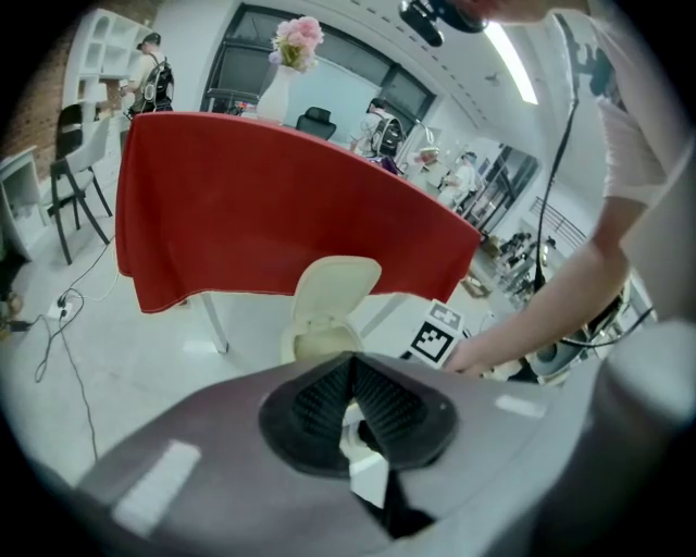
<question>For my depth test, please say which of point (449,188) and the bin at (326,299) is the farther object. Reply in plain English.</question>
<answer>Point (449,188) is deeper.</answer>
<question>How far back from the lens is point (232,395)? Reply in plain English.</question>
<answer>About 0.050 m.</answer>
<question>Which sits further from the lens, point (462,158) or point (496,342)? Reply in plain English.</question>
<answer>Point (462,158), I'd say.</answer>
